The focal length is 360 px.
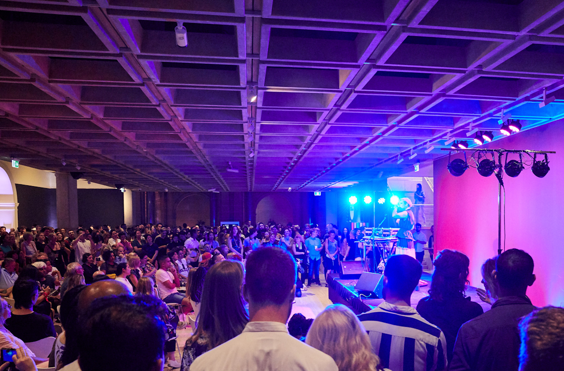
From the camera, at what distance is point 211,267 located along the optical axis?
213 centimetres

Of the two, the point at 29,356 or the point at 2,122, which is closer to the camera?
the point at 29,356

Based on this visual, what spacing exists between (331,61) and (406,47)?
0.78 m

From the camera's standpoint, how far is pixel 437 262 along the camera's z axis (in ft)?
8.34

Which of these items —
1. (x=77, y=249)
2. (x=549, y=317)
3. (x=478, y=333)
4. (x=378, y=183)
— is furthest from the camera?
(x=378, y=183)

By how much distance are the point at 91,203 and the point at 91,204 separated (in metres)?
0.03

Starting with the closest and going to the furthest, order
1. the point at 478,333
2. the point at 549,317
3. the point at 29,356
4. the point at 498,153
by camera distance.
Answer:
the point at 549,317 → the point at 478,333 → the point at 29,356 → the point at 498,153

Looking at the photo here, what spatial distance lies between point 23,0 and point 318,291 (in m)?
8.41

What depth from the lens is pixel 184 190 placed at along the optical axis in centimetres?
2220

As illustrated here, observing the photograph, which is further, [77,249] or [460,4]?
[77,249]

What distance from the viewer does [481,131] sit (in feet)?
20.4

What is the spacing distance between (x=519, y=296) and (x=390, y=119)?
428 centimetres

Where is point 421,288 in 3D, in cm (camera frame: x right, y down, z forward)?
(313, 232, 809)

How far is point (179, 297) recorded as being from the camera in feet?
19.1

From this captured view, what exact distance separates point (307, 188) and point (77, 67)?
1928 cm

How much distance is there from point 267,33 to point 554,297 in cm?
626

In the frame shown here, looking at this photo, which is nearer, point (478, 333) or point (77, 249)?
point (478, 333)

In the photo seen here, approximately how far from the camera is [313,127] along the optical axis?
6.39 metres

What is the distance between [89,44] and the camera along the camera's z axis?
3.21 m

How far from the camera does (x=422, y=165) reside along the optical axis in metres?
11.1

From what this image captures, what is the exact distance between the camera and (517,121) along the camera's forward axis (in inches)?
214

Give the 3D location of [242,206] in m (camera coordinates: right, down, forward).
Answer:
(-2.94, 1.53, 26.59)

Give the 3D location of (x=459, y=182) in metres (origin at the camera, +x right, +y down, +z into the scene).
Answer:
(4.35, -0.07, 8.81)
